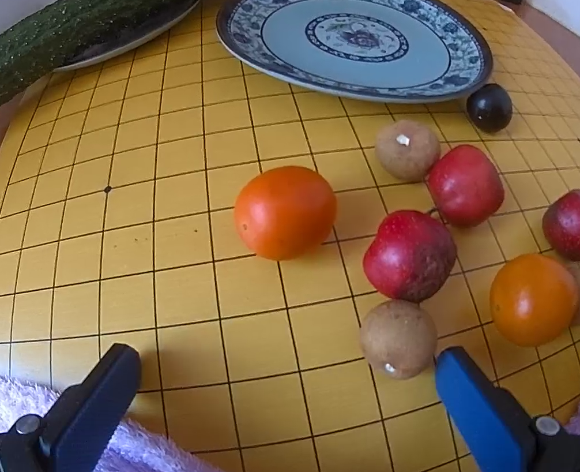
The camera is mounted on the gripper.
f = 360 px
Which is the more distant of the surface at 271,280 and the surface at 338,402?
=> Of the surface at 271,280 and the surface at 338,402, the one farther from the camera is the surface at 271,280.
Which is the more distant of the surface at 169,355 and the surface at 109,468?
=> Of the surface at 169,355 and the surface at 109,468, the one farther from the camera is the surface at 169,355.
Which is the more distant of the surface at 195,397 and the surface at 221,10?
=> Of the surface at 195,397 and the surface at 221,10, the one farther from the camera is the surface at 221,10.
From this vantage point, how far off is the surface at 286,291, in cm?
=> From the lens, the surface at 286,291 is about 12.4cm away.
